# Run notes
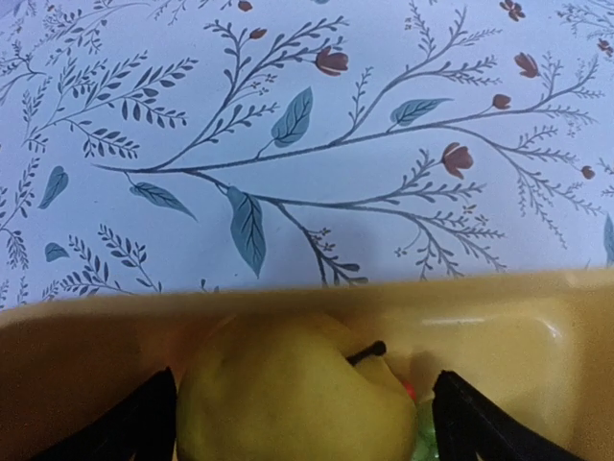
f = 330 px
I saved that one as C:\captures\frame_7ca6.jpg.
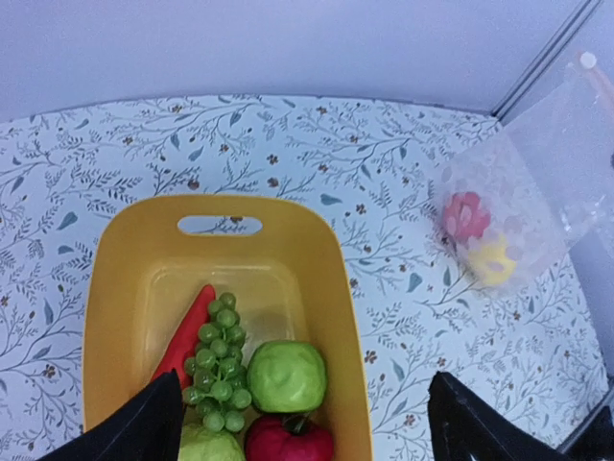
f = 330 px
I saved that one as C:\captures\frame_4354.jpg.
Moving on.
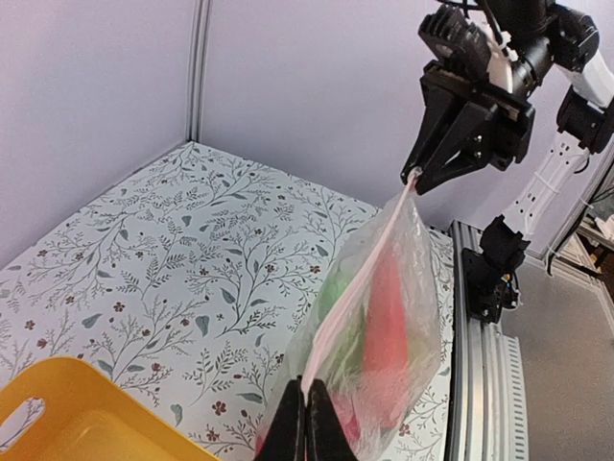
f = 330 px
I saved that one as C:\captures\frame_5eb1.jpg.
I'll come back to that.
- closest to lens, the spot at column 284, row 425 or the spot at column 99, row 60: the spot at column 284, row 425
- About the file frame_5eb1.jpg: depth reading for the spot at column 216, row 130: 835 mm
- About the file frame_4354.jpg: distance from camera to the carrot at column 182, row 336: 289 mm
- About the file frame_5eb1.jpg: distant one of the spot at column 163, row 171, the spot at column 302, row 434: the spot at column 163, row 171
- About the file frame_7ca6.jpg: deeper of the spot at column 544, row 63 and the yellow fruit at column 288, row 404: the spot at column 544, row 63
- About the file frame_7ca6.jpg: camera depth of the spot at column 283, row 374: 80 mm
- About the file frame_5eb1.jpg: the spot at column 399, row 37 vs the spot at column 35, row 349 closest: the spot at column 35, row 349
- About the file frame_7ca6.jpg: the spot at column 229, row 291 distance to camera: 141 mm
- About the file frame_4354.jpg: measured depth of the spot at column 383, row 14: 430 mm
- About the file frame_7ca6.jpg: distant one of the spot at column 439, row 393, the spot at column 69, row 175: the spot at column 69, row 175
